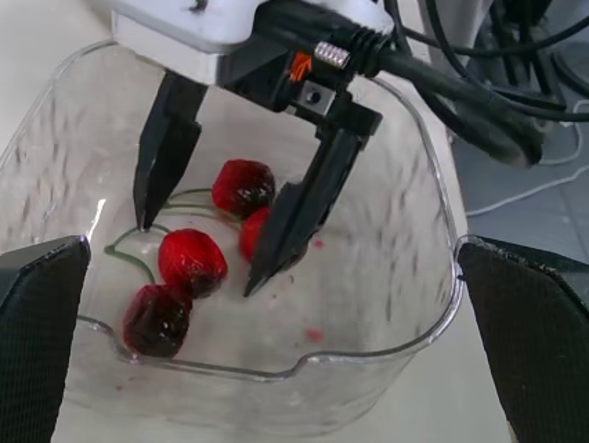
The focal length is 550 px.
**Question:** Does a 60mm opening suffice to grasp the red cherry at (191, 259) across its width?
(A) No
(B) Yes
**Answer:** (B)

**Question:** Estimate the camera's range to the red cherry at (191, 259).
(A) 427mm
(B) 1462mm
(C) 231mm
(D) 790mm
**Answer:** (C)

